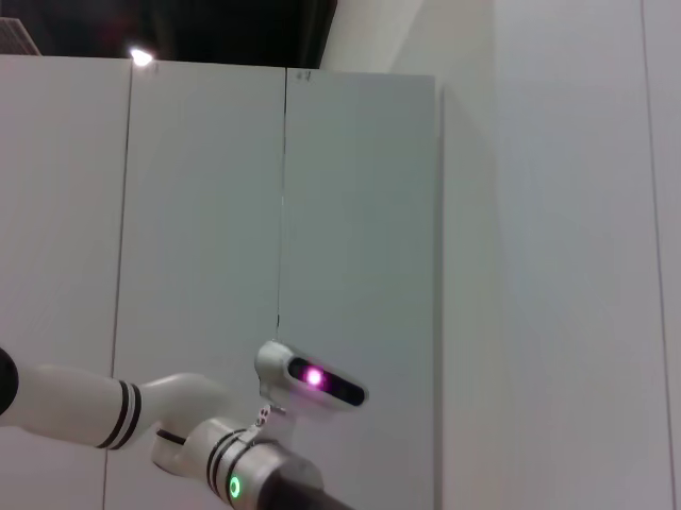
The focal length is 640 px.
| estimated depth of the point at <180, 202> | 147 centimeters |
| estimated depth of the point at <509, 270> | 106 centimeters |
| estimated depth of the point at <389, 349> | 145 centimeters |
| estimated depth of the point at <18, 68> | 148 centimeters |
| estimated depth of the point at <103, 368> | 141 centimeters |
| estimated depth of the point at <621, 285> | 78 centimeters |
